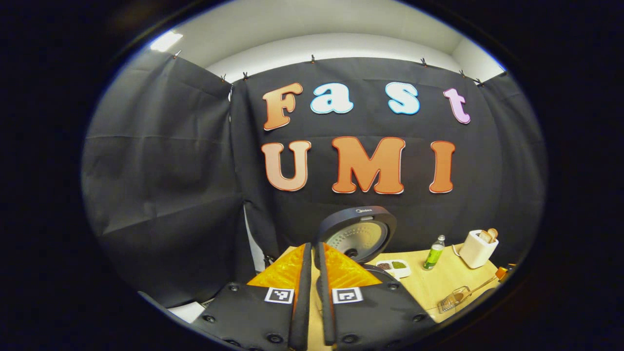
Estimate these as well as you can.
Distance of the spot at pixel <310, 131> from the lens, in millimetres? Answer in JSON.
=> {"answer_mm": 835}
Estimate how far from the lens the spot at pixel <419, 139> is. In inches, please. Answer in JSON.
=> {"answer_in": 25.6}
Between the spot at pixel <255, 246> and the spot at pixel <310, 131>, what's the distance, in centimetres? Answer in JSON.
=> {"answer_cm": 105.3}
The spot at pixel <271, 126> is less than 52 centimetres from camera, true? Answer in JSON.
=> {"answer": false}
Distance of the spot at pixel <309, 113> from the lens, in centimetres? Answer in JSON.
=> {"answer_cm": 82.8}
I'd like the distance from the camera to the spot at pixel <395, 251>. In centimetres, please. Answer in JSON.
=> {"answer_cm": 73.2}
